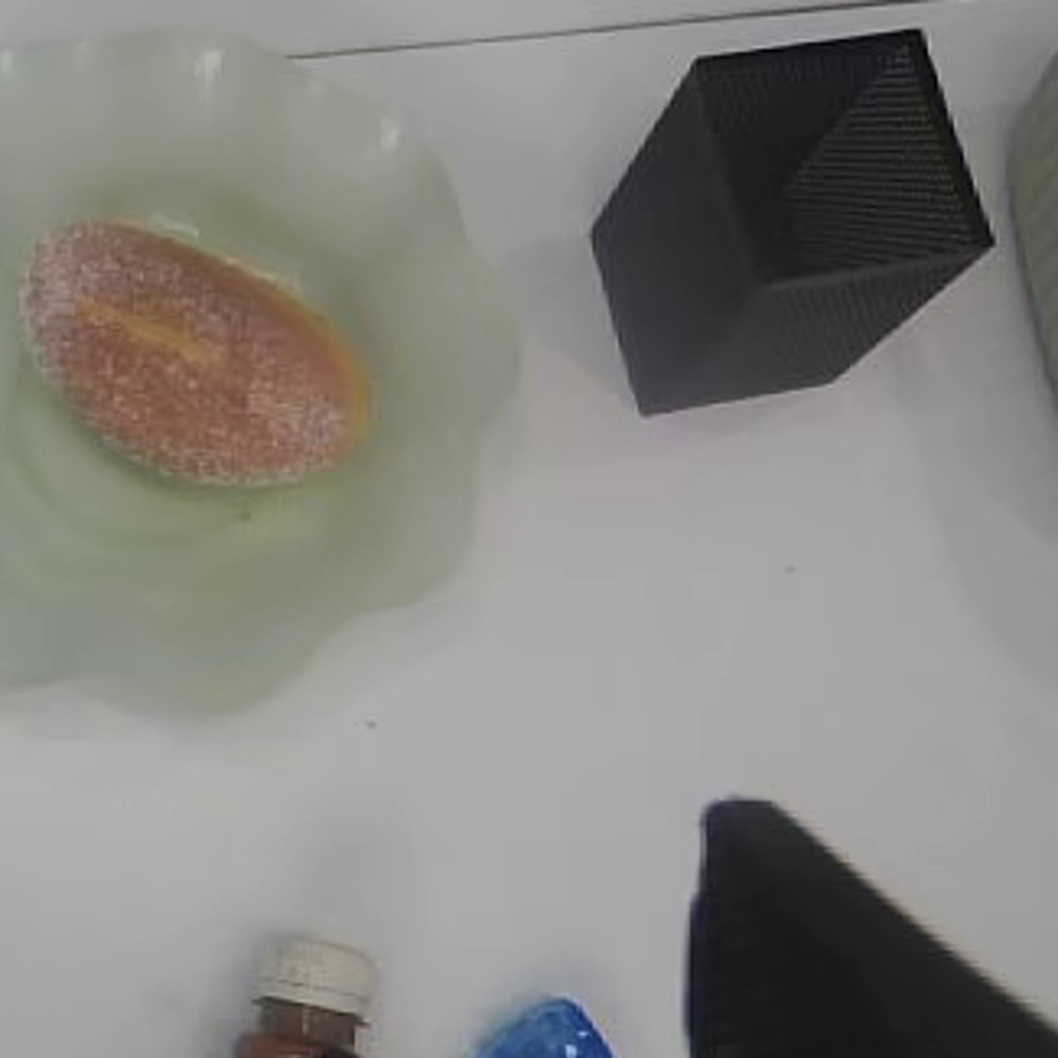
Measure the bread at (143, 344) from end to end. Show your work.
Actual size ≈ 11.4 cm
Endpoints: (19, 294), (363, 434)
Size in pixels = √((363 - 19)² + (434 - 294)²) = 371 px
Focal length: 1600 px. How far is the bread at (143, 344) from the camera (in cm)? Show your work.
Depth = focal length × actual size / size in pixels = 1600 × 11.4 / 371 = 49.2 cm
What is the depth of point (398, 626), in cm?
51.4
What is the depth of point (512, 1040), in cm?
46.6
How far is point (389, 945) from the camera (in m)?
0.48
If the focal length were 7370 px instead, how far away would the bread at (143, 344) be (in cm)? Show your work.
Depth = focal length × actual size / size in pixels = 7370 × 11.4 / 371 = 226.5 cm
